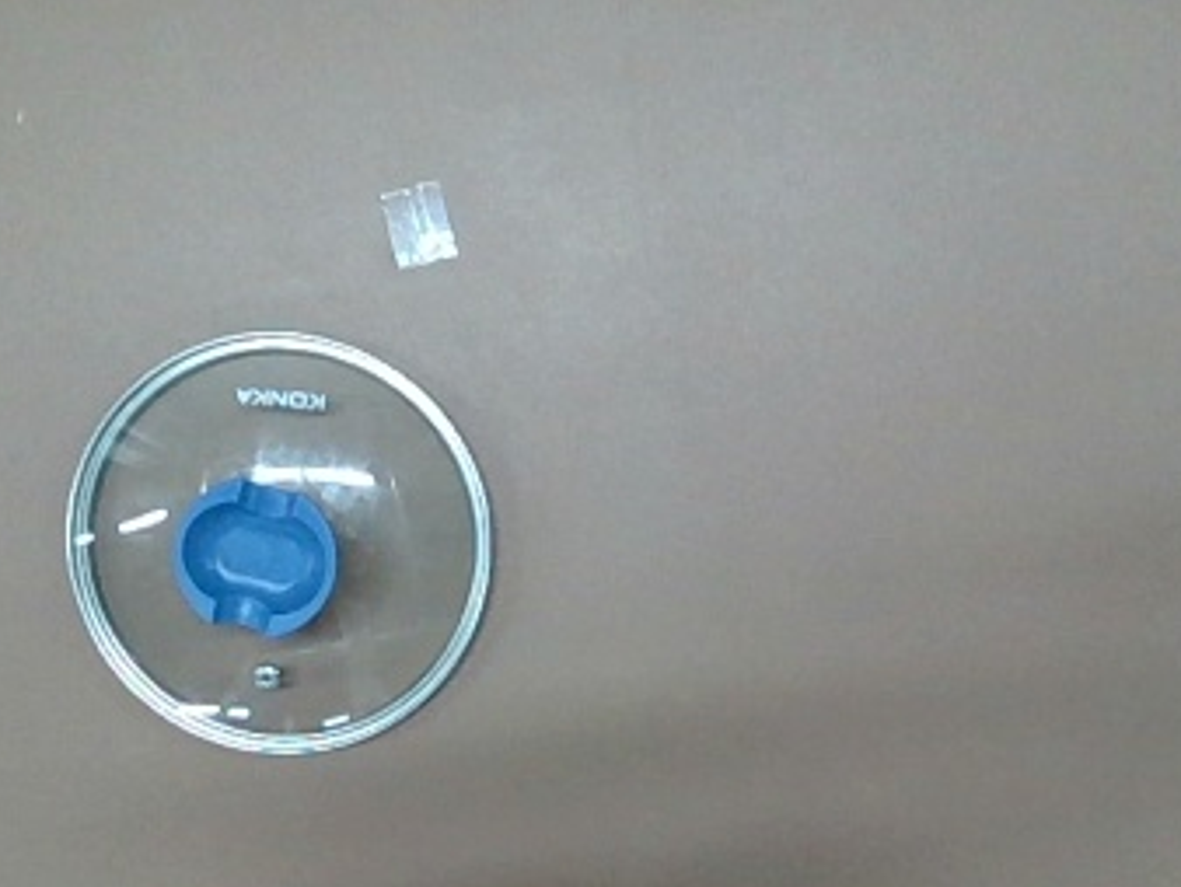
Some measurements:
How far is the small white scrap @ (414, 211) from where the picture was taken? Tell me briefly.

The small white scrap @ (414, 211) lies at roughly 53.7 cm from the camera.

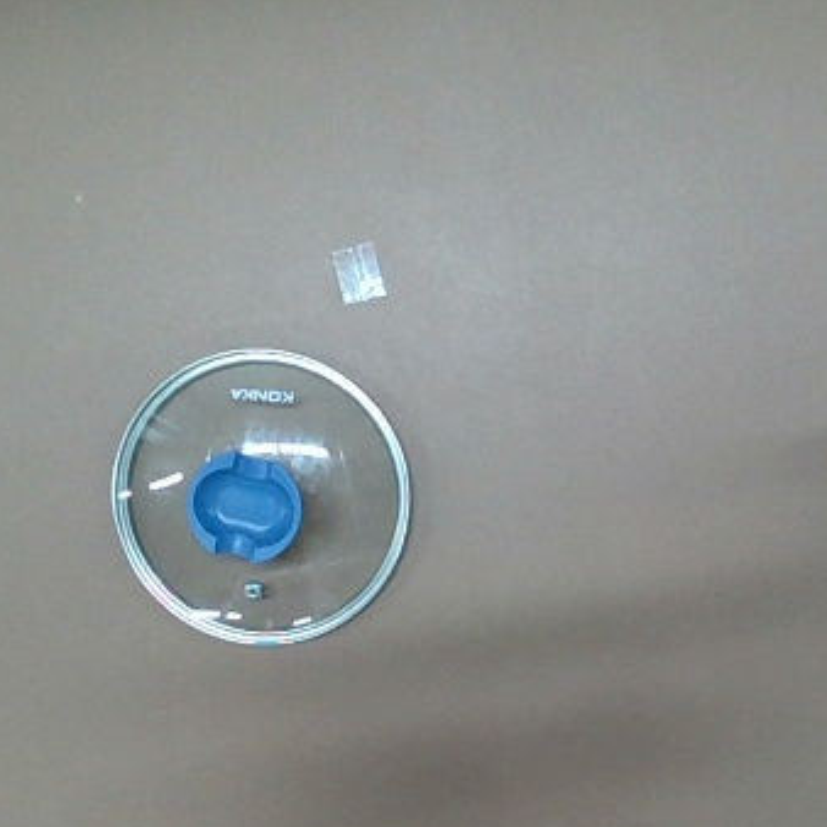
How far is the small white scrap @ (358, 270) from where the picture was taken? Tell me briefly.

The small white scrap @ (358, 270) lies at roughly 53.6 cm from the camera.

